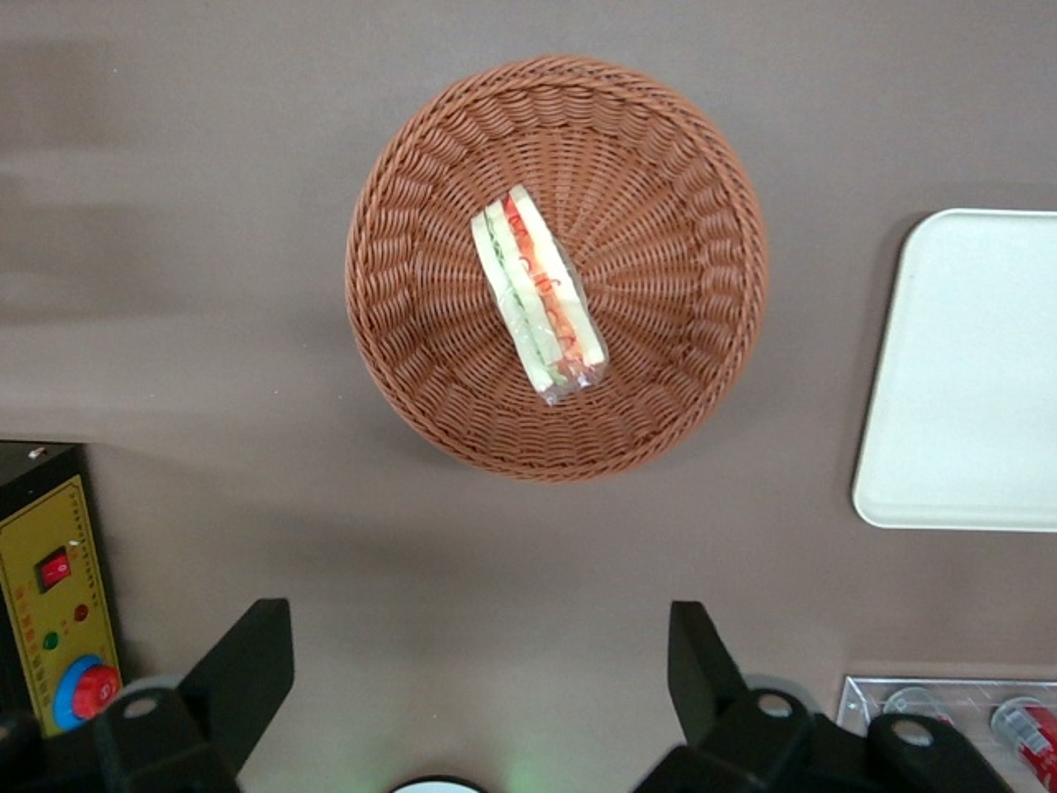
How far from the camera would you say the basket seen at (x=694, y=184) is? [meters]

~0.447 meters

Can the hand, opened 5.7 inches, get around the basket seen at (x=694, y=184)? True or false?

false

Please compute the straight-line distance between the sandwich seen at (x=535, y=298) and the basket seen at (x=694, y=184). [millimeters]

~147 millimeters

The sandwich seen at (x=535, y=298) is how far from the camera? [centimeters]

~40.5 centimeters

